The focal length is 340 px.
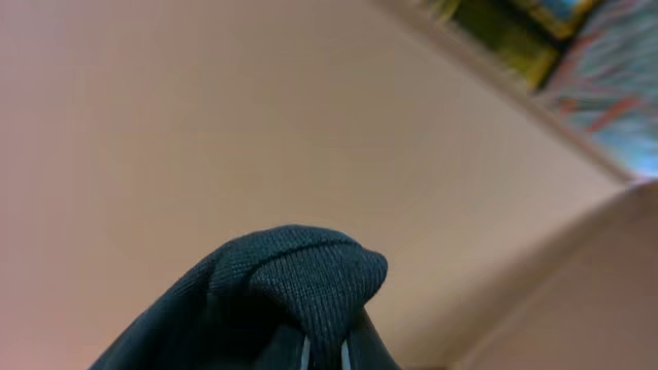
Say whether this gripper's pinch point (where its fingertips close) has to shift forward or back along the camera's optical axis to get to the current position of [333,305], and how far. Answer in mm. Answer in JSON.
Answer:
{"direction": "back", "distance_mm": 18}

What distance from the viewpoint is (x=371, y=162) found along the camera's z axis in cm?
53.6

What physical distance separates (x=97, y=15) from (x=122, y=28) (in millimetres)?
24

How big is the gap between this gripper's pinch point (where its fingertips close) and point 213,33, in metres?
0.38

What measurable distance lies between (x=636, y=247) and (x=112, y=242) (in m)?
1.03

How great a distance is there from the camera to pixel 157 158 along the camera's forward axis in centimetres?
43.7

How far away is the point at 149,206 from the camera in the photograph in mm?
467

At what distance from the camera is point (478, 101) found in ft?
1.75

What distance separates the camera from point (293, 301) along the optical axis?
7.8 cm

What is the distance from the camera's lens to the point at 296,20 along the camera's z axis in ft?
1.31

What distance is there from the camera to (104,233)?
46.7cm

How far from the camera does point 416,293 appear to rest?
75.7cm

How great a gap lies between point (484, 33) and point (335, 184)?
2.50m

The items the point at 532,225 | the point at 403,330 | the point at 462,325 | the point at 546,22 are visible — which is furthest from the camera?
the point at 546,22

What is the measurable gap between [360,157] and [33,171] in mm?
427

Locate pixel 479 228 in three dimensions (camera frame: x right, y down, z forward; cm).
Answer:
(31.7, 9.1, 70.1)

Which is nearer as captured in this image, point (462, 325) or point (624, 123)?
point (462, 325)

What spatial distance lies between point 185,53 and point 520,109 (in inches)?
20.74

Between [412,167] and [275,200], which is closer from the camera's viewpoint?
[275,200]

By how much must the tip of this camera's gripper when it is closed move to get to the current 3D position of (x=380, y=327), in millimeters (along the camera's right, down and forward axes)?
(123, 302, 693)

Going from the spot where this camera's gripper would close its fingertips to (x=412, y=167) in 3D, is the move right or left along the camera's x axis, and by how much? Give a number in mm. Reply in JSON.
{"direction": "right", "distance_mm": 142}

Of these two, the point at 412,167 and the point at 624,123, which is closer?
the point at 412,167

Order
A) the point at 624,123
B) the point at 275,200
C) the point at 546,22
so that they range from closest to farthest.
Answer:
the point at 275,200 → the point at 624,123 → the point at 546,22

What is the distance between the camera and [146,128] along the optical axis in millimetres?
412

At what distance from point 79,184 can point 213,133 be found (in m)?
0.18

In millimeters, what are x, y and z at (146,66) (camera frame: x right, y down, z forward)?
(-208, -136, 377)

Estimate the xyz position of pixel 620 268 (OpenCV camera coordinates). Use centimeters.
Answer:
(65.7, 18.7, 74.4)
